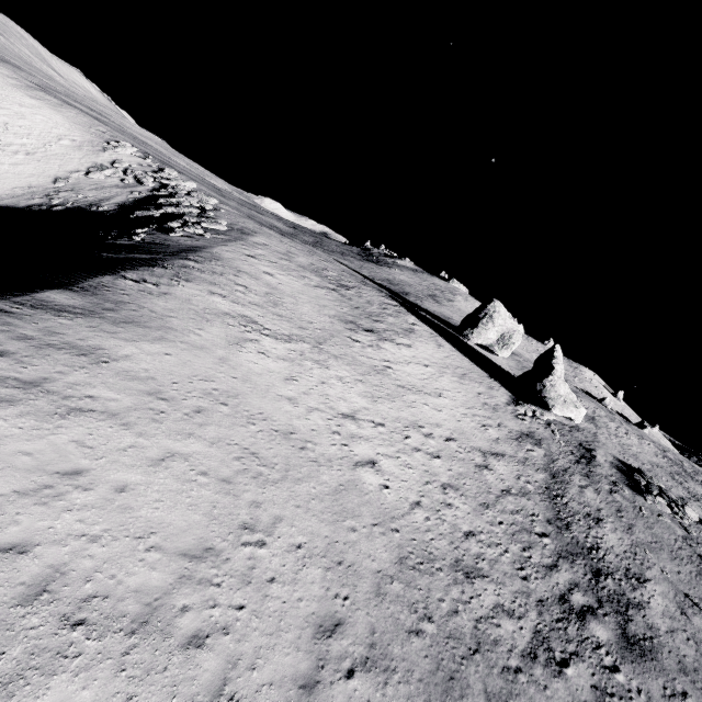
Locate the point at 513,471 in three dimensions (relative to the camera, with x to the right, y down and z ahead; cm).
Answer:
(1096, 808, 2361)

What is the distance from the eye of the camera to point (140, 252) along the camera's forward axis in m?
23.2

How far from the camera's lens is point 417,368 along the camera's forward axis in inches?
1179

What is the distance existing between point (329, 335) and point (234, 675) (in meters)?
20.2

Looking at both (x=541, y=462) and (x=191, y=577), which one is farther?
(x=541, y=462)

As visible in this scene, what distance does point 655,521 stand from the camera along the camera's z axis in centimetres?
2505

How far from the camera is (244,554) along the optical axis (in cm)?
1005

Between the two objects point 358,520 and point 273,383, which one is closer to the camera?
point 358,520

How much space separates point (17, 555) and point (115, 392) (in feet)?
18.1

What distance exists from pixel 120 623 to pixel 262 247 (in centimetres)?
3187

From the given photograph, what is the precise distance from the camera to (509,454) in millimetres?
25125

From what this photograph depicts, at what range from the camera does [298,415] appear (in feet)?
55.4

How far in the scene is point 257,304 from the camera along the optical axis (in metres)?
23.4

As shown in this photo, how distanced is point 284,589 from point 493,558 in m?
10.9

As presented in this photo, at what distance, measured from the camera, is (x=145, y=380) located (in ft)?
42.4

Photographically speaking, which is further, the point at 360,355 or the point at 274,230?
the point at 274,230

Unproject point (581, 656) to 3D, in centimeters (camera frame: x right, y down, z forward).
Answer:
(908, 1201, 1380)

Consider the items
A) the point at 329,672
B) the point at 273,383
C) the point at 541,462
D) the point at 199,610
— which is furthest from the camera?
the point at 541,462

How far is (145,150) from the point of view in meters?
57.2

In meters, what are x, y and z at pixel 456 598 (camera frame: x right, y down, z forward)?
(4.02, 9.40, 13.34)

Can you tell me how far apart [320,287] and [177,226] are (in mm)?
13600

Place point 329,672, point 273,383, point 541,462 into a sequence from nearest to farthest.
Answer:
point 329,672, point 273,383, point 541,462

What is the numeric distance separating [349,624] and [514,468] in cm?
1769
